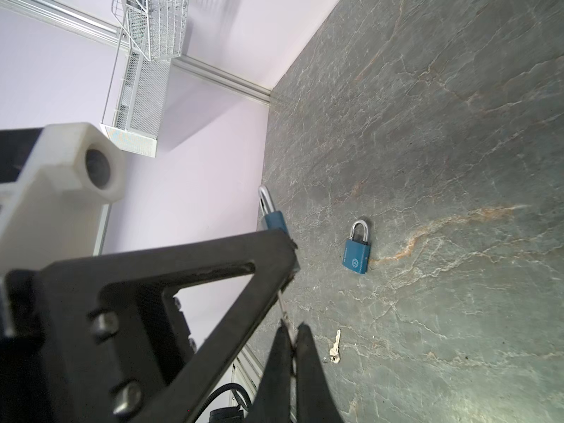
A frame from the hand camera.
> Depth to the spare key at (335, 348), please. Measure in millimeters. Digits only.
336
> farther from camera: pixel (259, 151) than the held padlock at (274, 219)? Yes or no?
Yes
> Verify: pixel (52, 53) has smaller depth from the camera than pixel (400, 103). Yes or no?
No
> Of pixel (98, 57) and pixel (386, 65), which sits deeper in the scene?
pixel (98, 57)
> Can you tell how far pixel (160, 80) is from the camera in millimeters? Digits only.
536
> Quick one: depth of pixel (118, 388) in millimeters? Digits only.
71
